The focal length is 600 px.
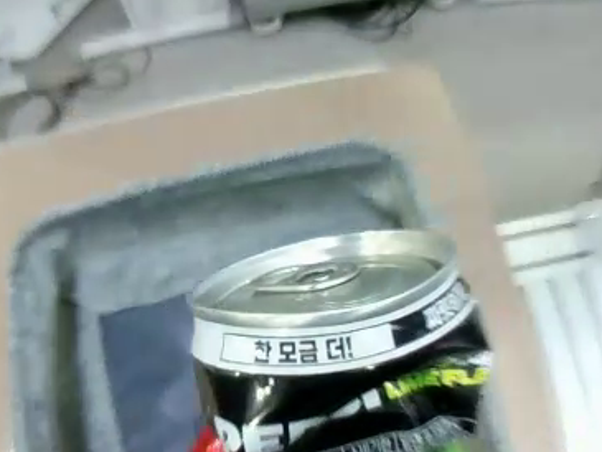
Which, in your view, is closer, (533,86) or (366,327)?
(366,327)

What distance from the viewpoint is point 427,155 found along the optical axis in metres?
0.405

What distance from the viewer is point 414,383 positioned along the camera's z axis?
10.4 cm

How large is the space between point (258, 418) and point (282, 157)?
0.223 meters

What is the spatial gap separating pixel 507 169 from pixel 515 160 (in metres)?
0.035

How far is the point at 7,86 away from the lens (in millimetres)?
1548

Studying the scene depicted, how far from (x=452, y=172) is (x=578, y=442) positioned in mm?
257

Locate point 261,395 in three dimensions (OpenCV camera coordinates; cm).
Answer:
(-0.7, 2.9, 10.0)

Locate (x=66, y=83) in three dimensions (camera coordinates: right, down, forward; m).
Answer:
(-0.643, -0.411, 1.556)

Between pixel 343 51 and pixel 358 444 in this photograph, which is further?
pixel 343 51

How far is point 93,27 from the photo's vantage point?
1628 mm

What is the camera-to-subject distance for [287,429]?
10.2 centimetres

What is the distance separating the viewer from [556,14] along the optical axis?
1.630m

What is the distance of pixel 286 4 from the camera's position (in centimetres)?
153.7

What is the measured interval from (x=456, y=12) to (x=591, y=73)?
1.385ft

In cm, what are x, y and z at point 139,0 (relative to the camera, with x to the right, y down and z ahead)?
(-41.6, -60.9, 148.4)

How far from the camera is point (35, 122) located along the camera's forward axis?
4.951 ft

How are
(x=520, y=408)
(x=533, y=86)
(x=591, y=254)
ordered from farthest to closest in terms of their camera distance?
(x=533, y=86) > (x=591, y=254) > (x=520, y=408)

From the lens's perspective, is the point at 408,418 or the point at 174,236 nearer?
the point at 408,418

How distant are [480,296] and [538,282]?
0.575ft

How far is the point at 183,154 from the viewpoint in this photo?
41.0cm

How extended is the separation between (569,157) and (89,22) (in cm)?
138.3

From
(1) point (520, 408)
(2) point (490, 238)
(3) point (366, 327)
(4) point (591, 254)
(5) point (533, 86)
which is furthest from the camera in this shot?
(5) point (533, 86)
